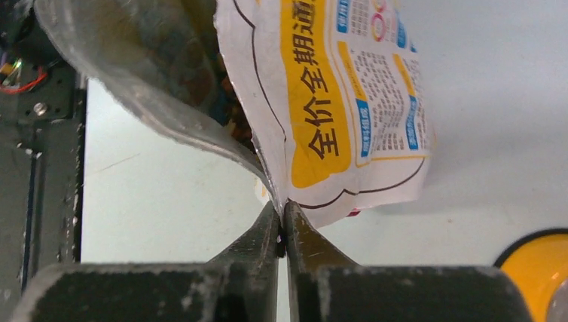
**Work out how far point 529,256 is from the camera's viewpoint. Round it.**
About 0.36 m.

**Depth estimate for point 467,234, please. Round it.**
About 0.39 m.

**Give me the depth of point 33,173. Round it.**
About 0.41 m.

